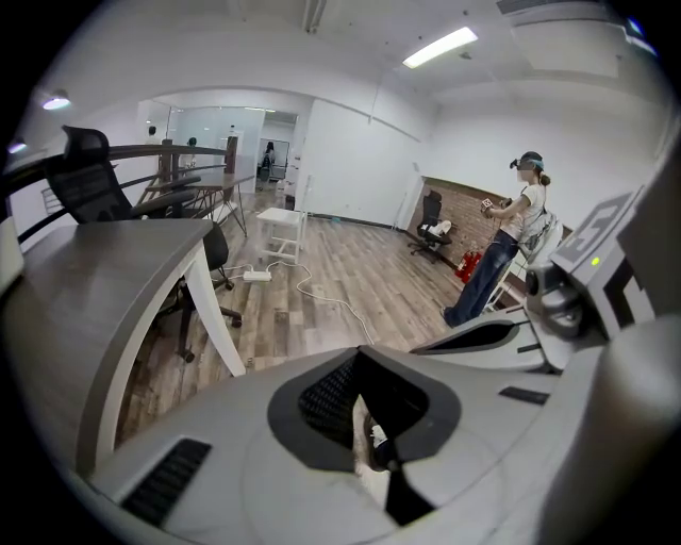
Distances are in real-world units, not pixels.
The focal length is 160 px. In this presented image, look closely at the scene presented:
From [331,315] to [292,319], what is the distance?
0.27 meters

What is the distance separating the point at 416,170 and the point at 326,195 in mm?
2063

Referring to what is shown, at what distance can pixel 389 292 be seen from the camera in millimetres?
1550

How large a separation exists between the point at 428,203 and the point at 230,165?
3.33m

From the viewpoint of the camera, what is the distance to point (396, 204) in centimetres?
342.2

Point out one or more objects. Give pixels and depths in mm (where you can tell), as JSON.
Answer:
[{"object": "grey table", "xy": [96, 278]}, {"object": "person", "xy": [500, 256], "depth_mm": 956}, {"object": "wooden floor", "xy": [318, 310], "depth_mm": 1122}]

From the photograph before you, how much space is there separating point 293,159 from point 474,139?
3.68 metres

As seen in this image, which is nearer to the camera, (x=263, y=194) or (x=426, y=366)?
(x=426, y=366)

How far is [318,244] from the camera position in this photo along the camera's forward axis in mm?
2046

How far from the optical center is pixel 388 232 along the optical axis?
3.46 meters

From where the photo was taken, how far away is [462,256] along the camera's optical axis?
2.44m

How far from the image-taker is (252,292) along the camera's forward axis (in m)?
1.07

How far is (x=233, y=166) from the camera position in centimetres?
197.8

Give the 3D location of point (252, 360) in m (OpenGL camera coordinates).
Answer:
(-0.524, -0.474, -0.687)

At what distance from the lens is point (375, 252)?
227.8 cm

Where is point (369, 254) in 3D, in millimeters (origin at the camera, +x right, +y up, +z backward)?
(212, 189, -2170)

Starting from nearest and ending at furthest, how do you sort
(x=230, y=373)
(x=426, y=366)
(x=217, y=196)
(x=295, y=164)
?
(x=426, y=366) < (x=230, y=373) < (x=217, y=196) < (x=295, y=164)

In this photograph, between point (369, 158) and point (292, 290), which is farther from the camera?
point (369, 158)
